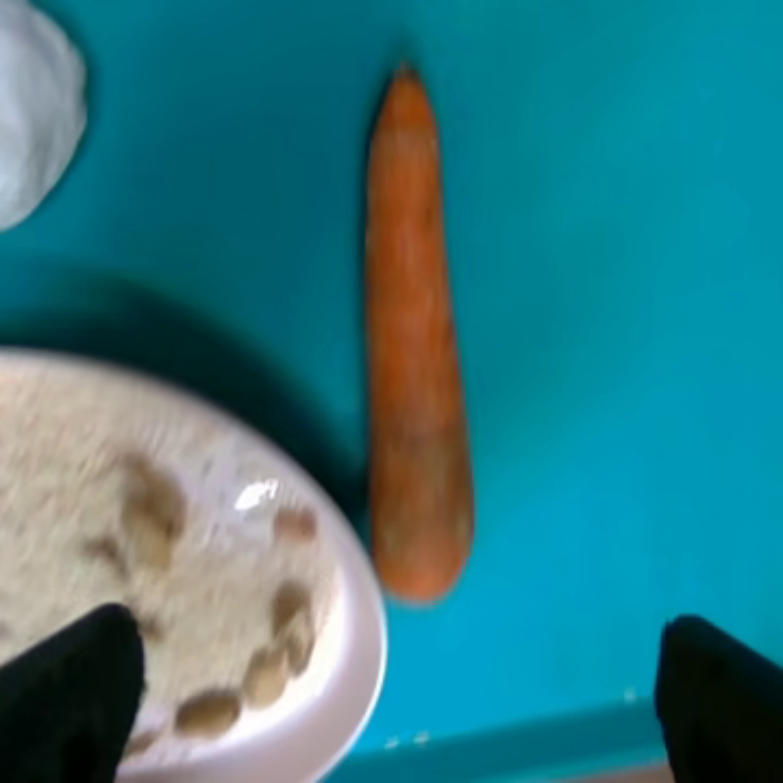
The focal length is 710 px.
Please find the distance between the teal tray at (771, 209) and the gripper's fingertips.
around 14.5 centimetres

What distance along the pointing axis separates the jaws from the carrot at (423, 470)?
around 7.6 centimetres

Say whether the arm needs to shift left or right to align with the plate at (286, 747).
left

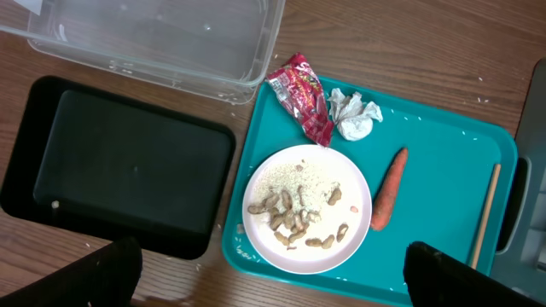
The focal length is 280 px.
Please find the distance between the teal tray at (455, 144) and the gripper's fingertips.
around 44.4 centimetres

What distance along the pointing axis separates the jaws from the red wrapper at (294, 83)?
around 31.8 centimetres

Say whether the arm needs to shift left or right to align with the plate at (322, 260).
right

